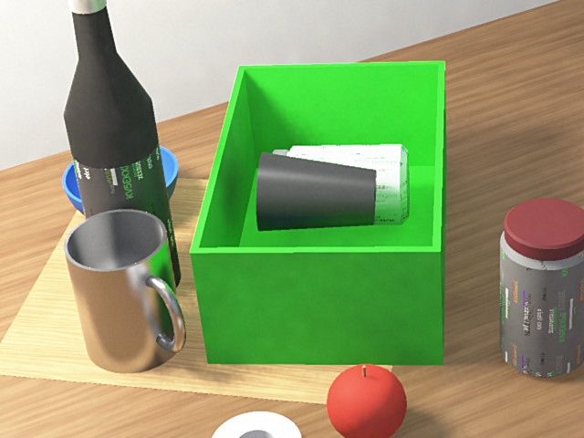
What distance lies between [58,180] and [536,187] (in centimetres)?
48.7

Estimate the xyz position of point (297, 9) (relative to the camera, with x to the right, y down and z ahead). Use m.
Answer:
(0.006, -0.263, 1.726)

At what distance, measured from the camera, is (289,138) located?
4.529 feet

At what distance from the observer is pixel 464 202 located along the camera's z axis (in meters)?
1.33

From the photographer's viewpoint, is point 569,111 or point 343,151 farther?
point 569,111

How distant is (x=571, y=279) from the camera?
106.2 cm

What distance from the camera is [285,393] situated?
1135 millimetres

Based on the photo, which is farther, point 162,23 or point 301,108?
point 162,23

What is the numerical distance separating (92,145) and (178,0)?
542 mm

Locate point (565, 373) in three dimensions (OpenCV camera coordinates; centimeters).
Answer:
(22.2, 12.6, 111.8)

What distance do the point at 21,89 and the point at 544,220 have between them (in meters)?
0.77

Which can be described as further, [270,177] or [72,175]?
[72,175]

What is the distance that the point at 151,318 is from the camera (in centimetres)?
114.7

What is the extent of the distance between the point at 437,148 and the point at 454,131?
0.810 ft

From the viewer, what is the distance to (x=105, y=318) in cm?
113.8

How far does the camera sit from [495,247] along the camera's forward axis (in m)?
1.27

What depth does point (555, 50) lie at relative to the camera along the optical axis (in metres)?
1.56

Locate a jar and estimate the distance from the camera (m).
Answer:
(542, 287), 1.064 m

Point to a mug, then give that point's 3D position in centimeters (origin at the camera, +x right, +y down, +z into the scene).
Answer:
(125, 297), at (-13.6, 6.5, 112.4)
